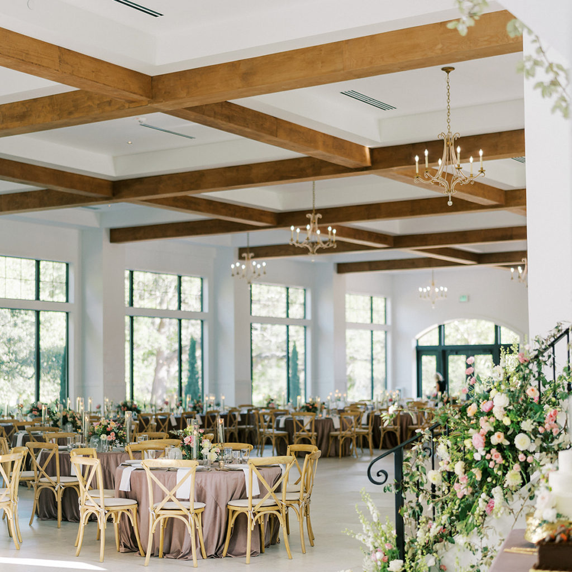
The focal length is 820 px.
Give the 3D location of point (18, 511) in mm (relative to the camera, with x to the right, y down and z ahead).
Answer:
(-3079, 2603, 9445)

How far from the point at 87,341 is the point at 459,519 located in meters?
11.7

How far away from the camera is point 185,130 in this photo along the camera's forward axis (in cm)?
951

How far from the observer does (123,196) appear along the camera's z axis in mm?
11266

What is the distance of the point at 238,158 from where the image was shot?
985 cm

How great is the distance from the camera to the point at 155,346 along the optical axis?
1739cm

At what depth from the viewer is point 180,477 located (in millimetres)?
7062

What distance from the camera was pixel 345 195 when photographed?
41.9ft

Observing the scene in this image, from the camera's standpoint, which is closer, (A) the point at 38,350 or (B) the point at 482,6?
(B) the point at 482,6

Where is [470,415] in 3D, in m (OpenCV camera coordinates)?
(1.06, 0.75, 4.72)

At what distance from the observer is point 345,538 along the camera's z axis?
7930mm

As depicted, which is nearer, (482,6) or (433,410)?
(482,6)

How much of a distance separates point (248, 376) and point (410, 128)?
10512 mm

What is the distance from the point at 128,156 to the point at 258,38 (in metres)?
5.23

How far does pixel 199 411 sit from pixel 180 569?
338 inches

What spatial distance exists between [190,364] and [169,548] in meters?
10.8

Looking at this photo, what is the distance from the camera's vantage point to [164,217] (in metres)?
14.5

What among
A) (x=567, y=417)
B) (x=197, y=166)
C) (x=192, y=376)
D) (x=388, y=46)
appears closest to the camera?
(x=567, y=417)

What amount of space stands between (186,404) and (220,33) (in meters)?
12.0

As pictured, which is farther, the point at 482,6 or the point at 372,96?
the point at 372,96

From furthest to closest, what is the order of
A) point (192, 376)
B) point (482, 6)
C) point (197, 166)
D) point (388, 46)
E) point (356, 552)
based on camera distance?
1. point (192, 376)
2. point (197, 166)
3. point (356, 552)
4. point (388, 46)
5. point (482, 6)

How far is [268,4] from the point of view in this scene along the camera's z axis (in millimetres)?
5938

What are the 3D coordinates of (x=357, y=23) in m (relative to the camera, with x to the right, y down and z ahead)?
(0.49, -1.79, 5.59)
